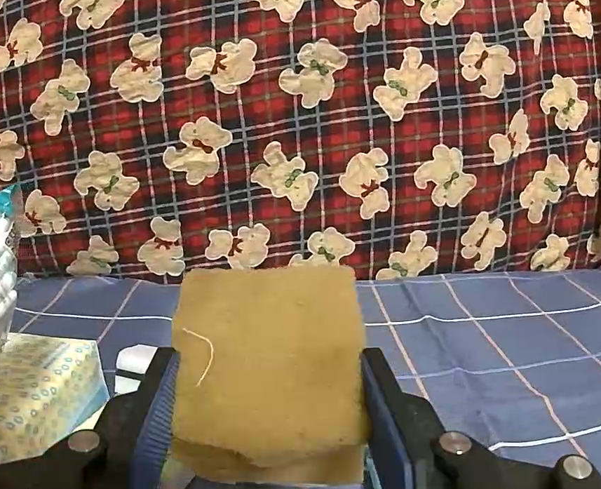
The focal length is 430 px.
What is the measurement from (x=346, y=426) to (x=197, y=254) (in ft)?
1.355

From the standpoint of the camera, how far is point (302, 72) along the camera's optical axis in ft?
1.405

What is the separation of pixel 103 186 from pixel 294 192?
0.215 metres

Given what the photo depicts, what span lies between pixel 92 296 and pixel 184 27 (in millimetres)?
308

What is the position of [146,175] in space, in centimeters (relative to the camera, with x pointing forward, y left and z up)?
(44.5, 16.7, 7.5)

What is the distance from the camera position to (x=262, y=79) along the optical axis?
426 millimetres

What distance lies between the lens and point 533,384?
28.9 cm

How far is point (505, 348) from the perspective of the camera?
34.4 cm

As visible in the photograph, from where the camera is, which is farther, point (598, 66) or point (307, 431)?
point (598, 66)

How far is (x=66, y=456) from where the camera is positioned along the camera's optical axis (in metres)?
0.067

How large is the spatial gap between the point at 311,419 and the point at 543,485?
0.192 feet

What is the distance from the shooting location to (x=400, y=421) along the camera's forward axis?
0.086 m

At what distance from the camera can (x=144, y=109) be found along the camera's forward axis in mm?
420

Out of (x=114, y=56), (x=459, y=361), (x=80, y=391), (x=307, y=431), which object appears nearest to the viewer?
(x=307, y=431)

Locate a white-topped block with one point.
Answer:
(135, 360)

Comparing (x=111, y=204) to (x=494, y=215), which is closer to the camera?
(x=111, y=204)

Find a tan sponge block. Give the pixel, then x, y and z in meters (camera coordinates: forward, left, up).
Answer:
(268,367), at (0.113, 0.008, -0.033)

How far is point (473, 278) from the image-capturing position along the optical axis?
0.495m

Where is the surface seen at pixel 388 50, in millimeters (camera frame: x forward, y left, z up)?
(437, -101, 213)
